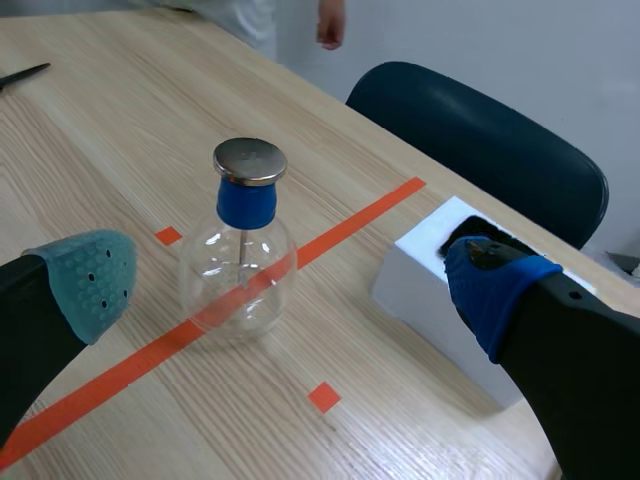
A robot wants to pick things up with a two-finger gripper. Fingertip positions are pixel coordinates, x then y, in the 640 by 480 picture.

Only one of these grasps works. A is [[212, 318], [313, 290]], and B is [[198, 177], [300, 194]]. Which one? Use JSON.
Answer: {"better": "B", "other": "slips"}

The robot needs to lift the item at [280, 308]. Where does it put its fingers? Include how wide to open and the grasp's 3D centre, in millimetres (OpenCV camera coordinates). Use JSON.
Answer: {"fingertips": [[194, 205], [297, 213]], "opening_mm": 67, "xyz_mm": [-52, -19, 258]}

